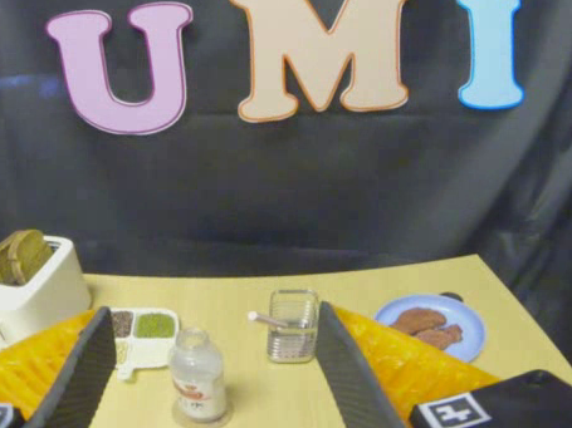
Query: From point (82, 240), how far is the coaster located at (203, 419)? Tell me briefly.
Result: Just about 24.1 inches.
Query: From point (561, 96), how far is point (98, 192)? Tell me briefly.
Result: Just about 45.1 inches.
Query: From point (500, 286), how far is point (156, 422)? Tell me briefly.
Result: Just about 26.8 inches.
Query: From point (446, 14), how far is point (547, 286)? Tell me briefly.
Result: Just about 35.0 inches.
